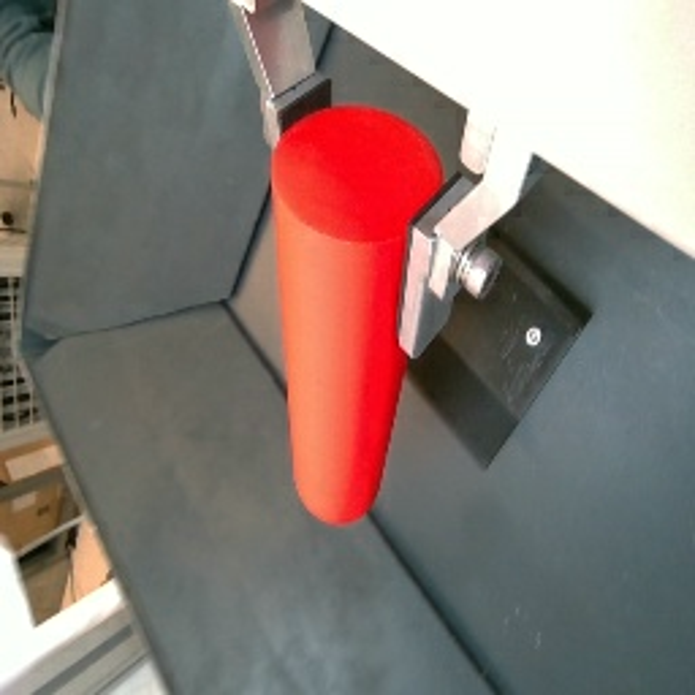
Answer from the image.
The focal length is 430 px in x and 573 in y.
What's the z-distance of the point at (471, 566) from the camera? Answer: 358 millimeters
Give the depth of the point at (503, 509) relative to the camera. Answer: 338 millimeters
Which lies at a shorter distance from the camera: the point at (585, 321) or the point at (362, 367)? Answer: the point at (362, 367)
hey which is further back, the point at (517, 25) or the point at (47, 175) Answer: the point at (47, 175)
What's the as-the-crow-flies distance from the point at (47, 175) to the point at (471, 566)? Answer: 485 millimeters
